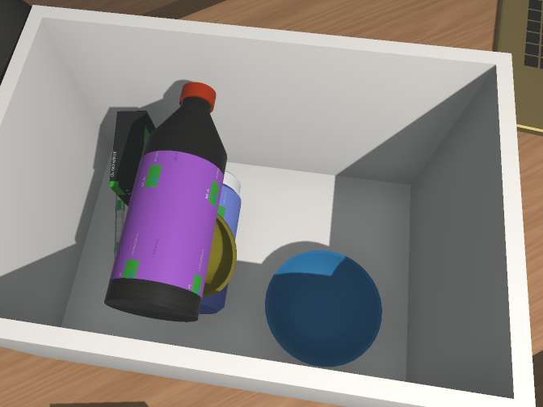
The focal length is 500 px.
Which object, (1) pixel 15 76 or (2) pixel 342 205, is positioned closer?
(1) pixel 15 76

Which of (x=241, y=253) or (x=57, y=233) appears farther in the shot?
(x=241, y=253)

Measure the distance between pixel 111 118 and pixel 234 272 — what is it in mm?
213

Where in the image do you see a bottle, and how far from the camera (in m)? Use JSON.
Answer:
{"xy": [171, 215], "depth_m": 0.346}

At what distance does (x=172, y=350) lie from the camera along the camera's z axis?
0.971 feet

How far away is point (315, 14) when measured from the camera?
68.2 cm

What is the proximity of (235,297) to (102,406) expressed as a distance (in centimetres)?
17.1

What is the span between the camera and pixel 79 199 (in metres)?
0.513

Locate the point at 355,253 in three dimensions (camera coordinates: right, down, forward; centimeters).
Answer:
(9.2, 5.5, 55.1)

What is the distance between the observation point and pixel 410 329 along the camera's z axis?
510 mm

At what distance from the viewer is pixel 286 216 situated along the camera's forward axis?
56.5cm

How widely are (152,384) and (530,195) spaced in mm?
467

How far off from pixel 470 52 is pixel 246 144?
24.1 centimetres

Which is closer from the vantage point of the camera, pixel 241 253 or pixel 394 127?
pixel 394 127

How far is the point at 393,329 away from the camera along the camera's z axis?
52.1cm

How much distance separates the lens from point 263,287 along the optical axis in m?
0.532

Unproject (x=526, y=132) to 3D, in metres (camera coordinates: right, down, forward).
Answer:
(0.304, -0.086, 0.617)

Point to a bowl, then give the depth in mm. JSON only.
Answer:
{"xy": [323, 308], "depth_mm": 523}

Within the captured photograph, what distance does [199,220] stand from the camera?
35.7 centimetres
